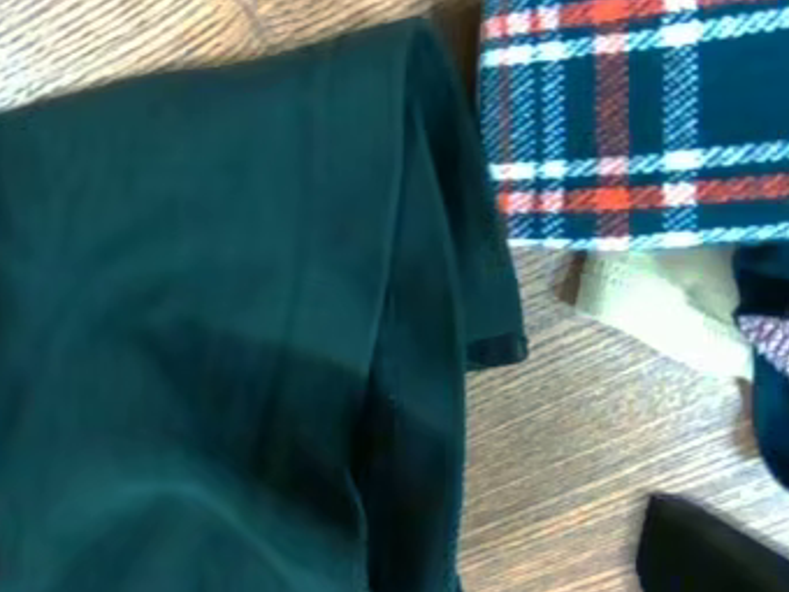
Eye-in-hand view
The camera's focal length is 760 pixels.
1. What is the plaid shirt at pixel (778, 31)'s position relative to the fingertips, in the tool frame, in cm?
8.0 cm right / 5.1 cm up / 6.4 cm forward
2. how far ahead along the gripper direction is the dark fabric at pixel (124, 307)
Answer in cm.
8.4 cm
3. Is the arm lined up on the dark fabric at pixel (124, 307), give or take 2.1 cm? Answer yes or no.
No
